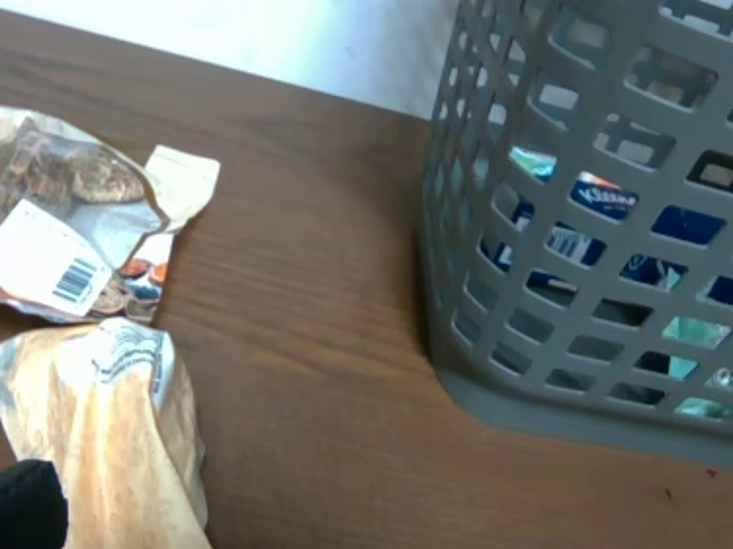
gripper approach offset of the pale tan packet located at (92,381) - 10.9 cm
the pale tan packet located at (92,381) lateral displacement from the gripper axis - left 9.3 cm
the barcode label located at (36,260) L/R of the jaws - left
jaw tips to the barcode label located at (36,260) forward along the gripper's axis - 17.6 cm
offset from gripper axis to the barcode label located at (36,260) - left 14.1 cm / down 4.2 cm
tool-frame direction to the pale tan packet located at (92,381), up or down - down
